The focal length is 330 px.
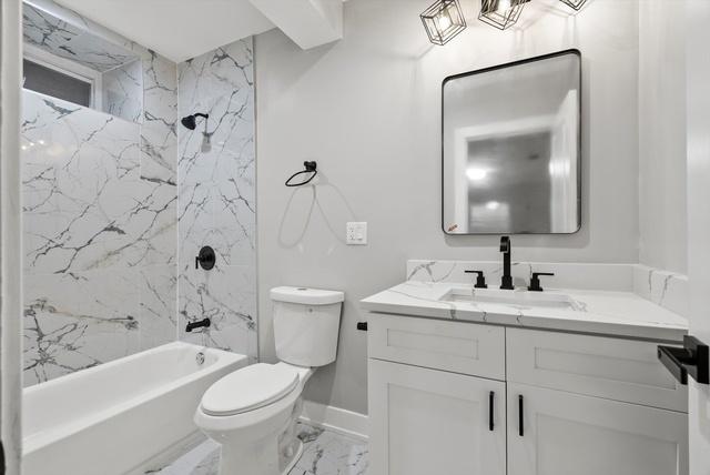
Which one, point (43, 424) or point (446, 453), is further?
point (43, 424)

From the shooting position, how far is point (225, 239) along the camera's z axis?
221 cm

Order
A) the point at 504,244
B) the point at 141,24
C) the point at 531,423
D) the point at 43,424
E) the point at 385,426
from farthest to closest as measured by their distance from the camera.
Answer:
the point at 141,24
the point at 43,424
the point at 504,244
the point at 385,426
the point at 531,423

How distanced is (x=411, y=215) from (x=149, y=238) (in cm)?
178

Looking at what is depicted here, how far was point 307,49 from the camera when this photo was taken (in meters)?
1.95

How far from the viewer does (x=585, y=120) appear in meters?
1.36

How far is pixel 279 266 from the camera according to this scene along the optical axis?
2.03 meters

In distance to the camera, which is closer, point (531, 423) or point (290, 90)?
point (531, 423)

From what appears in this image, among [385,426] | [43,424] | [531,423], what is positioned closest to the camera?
[531,423]

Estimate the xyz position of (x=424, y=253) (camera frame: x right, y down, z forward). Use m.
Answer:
(0.34, 0.08, 1.64)

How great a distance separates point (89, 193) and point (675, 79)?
272cm

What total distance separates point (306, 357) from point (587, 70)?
71.6 inches

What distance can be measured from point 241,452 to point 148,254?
1.50 meters

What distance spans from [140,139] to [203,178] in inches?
17.9

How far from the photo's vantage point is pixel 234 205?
2174 mm

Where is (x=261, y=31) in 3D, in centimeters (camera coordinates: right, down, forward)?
(-58, -128, 207)

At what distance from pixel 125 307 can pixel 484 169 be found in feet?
7.43

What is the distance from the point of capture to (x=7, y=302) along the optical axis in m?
0.25

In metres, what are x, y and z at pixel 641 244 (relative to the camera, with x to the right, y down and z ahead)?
(1.09, 0.03, 1.27)

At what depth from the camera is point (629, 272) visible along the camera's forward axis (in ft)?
4.23

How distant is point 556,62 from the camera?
4.55 feet

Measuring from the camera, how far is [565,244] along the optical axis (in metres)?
1.39

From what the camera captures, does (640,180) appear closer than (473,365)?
No
